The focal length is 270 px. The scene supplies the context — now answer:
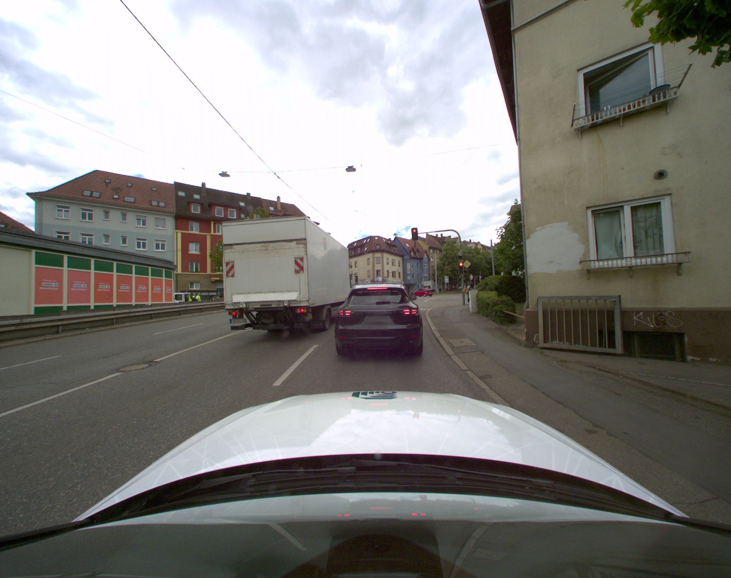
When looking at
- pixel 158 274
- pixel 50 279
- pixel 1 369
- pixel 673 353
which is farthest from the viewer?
pixel 158 274

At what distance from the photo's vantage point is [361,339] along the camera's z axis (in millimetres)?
5626

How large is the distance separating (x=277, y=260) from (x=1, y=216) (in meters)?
62.4

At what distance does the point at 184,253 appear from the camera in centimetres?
4352

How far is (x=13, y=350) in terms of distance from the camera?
7713 mm

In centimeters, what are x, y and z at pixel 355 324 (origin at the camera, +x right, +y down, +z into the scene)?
(-31, 78, 576)

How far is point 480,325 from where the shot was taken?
29.6 feet

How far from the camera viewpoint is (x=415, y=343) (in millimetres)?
5613

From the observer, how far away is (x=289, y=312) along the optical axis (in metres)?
8.15

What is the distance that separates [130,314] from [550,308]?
17.0m

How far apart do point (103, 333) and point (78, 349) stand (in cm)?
370

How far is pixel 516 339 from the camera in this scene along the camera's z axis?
677cm

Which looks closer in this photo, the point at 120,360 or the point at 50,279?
the point at 120,360

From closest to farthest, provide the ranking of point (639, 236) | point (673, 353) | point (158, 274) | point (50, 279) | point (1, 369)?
point (673, 353), point (639, 236), point (1, 369), point (50, 279), point (158, 274)

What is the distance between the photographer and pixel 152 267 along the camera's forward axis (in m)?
17.0

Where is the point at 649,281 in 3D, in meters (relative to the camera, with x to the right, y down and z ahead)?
(5.31, -0.12, 5.21)

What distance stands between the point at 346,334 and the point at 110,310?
1278 cm

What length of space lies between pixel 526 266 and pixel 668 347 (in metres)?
2.79

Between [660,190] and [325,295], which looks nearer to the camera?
[660,190]

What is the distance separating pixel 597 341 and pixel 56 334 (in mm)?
16618

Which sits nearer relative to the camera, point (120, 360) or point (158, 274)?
point (120, 360)

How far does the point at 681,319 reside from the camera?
4901 millimetres

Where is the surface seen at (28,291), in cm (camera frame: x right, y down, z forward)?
(-1345, 17, 1076)
